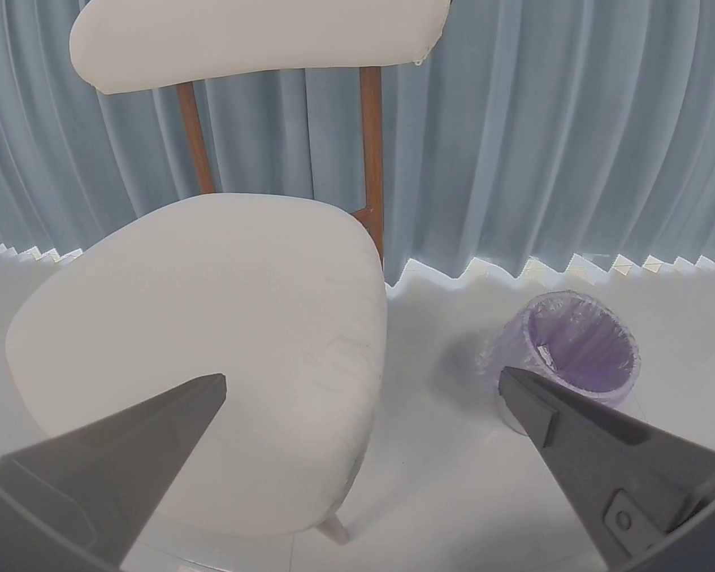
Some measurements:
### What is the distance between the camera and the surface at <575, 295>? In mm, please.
507 millimeters

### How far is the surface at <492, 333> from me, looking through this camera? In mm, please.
769 millimeters

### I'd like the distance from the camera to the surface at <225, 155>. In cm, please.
60.6 centimeters

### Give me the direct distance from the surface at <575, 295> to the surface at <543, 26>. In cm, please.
58.5 centimeters

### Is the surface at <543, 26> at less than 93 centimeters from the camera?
Yes

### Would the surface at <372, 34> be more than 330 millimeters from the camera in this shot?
No

